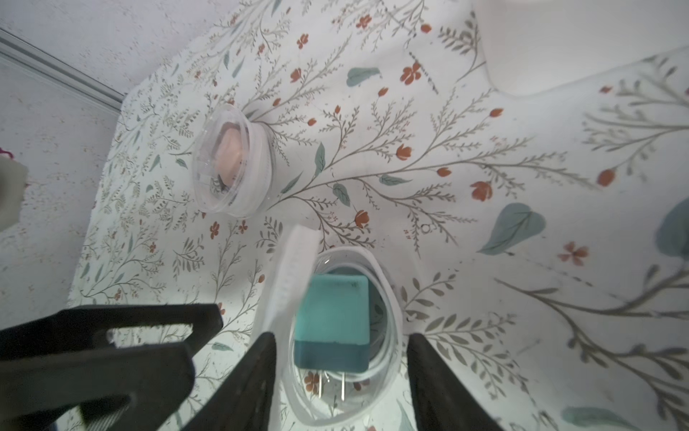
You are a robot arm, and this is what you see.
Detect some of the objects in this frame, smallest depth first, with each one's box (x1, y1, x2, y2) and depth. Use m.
clear plastic container: [282, 247, 402, 427]; 0.164 m
clear plastic container: [191, 104, 275, 218]; 0.221 m

